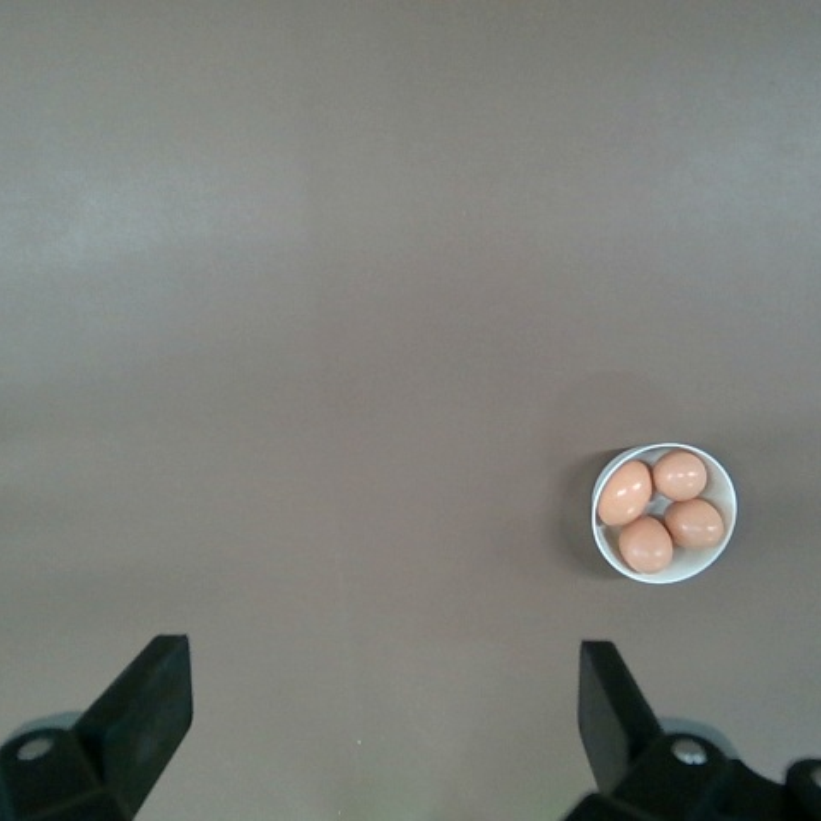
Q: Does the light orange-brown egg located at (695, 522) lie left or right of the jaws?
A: right
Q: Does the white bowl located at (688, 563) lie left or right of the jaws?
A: right
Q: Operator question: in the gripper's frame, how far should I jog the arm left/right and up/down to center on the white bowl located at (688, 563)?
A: right 8.8 inches / down 4.3 inches
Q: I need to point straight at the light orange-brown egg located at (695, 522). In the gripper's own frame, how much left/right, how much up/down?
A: right 8.9 inches / down 2.8 inches
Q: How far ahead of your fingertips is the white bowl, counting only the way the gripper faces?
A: 14.6 inches
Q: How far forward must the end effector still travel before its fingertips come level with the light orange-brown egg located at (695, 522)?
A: 14.3 inches
